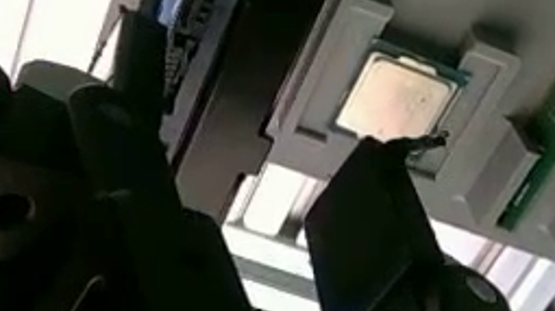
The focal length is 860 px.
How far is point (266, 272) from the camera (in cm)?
36.3
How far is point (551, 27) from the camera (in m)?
0.29
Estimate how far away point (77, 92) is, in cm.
11.7
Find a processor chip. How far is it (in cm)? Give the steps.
Location: (397, 98)
Edges: (355, 82), (437, 123)
Size in pixels = √((437 − 355)² + (123 − 82)²) = 92 px
Actual size ≈ 3.2 cm
Distance from the camera = focal length × actual size ÷ size in pixels = 860 × 3.2 ÷ 92 = 29.9 cm
